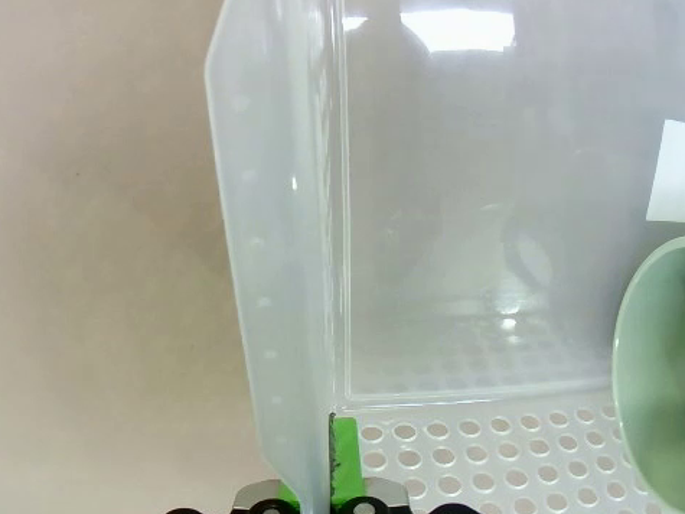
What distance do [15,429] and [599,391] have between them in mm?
280

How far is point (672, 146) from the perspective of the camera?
0.514ft

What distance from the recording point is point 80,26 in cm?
13.8

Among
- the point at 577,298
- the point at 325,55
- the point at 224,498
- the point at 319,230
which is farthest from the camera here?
the point at 224,498

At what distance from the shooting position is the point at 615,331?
0.623 feet

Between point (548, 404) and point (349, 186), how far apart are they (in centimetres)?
11.9

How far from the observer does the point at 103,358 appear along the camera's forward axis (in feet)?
0.65

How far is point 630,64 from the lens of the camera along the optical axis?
14.4cm

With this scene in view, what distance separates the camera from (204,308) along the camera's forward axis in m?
0.18

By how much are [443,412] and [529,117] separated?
0.377 ft

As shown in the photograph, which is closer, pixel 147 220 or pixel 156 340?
pixel 147 220

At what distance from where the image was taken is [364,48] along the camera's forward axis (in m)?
0.14

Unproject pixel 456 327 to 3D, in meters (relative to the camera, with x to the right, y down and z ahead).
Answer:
(0.043, 0.026, 0.191)

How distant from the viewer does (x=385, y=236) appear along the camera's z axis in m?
0.17

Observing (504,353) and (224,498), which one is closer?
(504,353)

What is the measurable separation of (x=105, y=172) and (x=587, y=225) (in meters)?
0.16

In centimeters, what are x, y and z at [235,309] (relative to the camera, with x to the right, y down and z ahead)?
(-3.9, 1.9, 18.6)

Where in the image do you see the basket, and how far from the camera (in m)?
[279,303], 0.087 m
